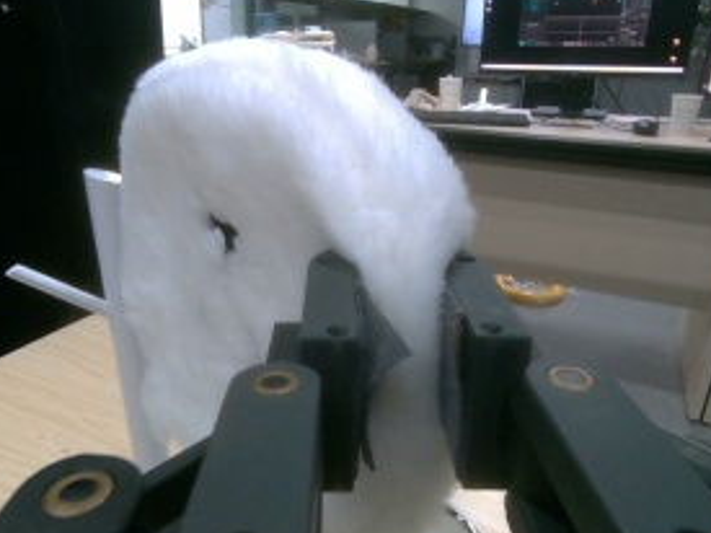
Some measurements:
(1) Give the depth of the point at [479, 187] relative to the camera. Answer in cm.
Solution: 147.3 centimetres
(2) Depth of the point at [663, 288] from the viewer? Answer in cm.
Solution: 137.3 centimetres
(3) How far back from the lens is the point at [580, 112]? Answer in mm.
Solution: 1676 millimetres
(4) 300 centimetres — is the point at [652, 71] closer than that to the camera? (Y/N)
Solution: Y
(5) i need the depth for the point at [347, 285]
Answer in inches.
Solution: 3.5 inches
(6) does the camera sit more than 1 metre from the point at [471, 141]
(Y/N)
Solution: Y
